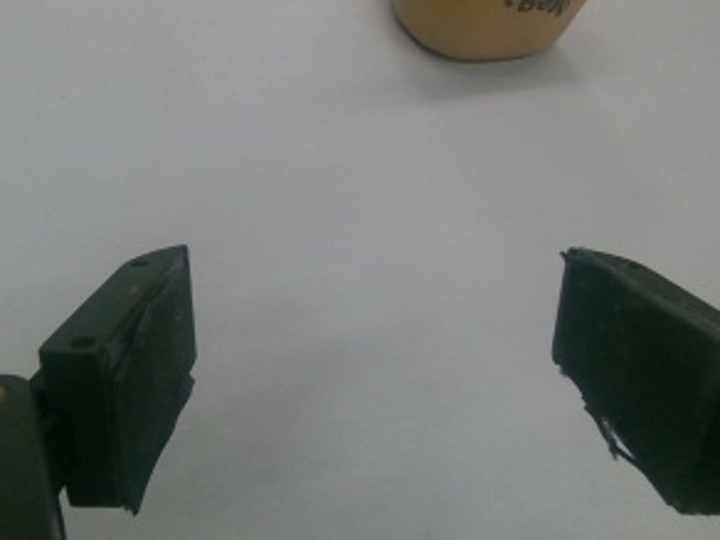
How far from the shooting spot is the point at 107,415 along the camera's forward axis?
0.065m

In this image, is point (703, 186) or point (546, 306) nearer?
point (546, 306)

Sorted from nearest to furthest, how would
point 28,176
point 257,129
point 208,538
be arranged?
point 208,538 < point 28,176 < point 257,129

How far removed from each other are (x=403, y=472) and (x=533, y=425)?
0.135 ft

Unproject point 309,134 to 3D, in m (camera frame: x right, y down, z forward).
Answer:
(-0.019, -0.050, 0.196)

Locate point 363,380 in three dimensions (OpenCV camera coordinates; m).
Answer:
(0.001, 0.031, 0.148)

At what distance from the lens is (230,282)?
15.6 cm

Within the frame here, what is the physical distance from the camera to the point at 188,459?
126mm

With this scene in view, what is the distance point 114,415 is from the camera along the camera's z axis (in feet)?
0.215

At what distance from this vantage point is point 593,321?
0.092 meters

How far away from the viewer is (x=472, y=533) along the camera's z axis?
13.1cm

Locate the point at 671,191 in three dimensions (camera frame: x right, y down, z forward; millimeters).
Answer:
(124, -31, 222)

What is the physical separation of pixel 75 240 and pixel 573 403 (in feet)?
0.502

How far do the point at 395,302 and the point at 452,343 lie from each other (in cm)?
2.1

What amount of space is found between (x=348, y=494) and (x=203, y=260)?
0.256 ft

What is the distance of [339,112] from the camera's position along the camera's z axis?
0.673ft

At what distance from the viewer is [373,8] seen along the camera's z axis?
24.6cm

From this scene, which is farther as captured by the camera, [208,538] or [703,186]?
[703,186]

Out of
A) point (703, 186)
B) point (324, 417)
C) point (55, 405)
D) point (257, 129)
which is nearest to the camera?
point (55, 405)

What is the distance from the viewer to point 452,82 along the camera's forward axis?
22.9 cm

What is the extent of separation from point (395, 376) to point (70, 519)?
0.087 meters

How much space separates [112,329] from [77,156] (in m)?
0.125

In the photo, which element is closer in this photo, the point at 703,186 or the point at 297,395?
the point at 297,395
